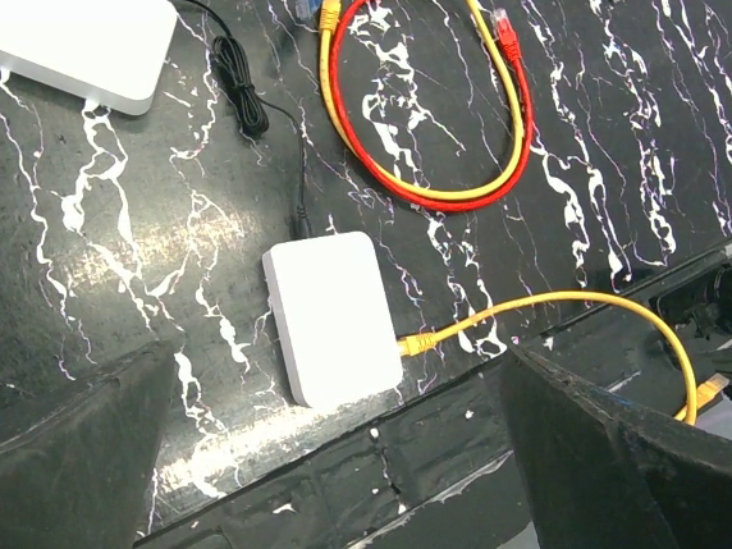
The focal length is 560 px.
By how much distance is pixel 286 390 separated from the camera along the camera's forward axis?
345mm

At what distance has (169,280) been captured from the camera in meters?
0.325

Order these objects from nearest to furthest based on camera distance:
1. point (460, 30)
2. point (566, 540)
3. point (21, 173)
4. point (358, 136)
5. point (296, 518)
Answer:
point (566, 540) → point (21, 173) → point (296, 518) → point (358, 136) → point (460, 30)

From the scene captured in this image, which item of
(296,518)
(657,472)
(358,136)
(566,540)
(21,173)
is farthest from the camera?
(358,136)

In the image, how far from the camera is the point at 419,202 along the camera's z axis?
40.3 cm

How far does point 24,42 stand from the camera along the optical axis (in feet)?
0.953

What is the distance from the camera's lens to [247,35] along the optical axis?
37.5 cm

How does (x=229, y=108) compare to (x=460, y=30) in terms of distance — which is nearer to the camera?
(x=229, y=108)

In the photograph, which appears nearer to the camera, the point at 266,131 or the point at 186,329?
the point at 186,329

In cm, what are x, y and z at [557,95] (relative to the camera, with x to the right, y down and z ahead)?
(16.8, -15.8, 49.7)

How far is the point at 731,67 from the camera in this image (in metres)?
0.628

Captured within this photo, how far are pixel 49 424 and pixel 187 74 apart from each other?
312mm

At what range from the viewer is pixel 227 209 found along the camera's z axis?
13.70 inches

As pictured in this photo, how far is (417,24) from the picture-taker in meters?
0.441

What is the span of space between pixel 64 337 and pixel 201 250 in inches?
3.59

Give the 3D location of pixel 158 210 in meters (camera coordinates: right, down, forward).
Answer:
(-0.126, -0.038, 0.329)

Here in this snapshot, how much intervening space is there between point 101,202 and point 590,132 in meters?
0.414

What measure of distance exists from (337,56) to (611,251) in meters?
0.289

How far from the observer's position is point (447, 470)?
38.9cm

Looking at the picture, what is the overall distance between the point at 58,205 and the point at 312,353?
16.9cm

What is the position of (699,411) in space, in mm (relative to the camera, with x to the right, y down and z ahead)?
(304, 125, 510)

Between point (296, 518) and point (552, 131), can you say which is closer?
point (296, 518)

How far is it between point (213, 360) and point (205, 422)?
3.7 centimetres
